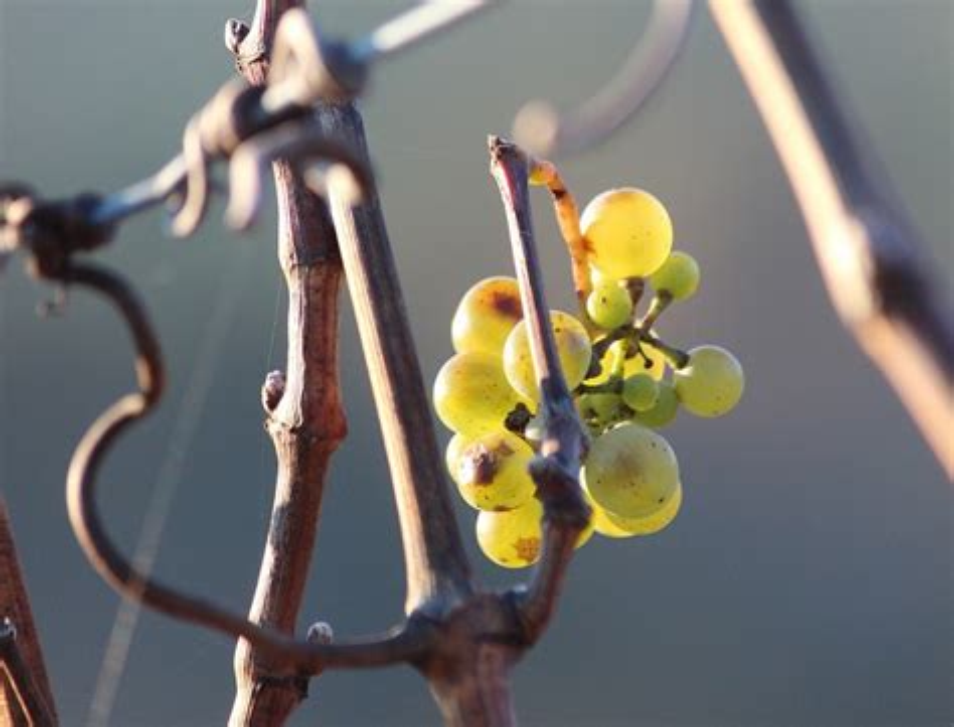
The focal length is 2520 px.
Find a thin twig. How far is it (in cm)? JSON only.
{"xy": [399, 393], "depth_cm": 30.8}
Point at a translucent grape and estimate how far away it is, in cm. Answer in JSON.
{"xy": [630, 472], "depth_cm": 36.9}
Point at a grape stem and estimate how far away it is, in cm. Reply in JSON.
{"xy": [554, 403], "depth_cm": 31.3}
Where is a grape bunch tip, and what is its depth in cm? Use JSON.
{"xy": [594, 377], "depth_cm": 39.4}
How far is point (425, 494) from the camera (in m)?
0.301
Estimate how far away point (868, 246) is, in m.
0.206
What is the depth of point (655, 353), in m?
0.417
